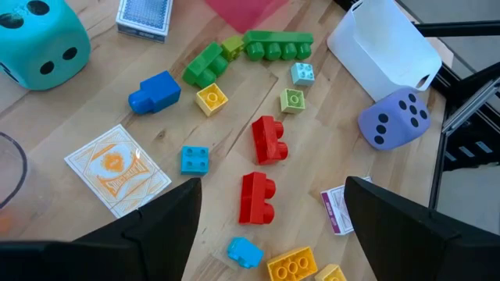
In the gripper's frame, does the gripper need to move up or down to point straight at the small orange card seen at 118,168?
Down
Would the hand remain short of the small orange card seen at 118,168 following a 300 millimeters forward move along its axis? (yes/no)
No
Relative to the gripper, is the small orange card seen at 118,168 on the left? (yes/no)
Yes
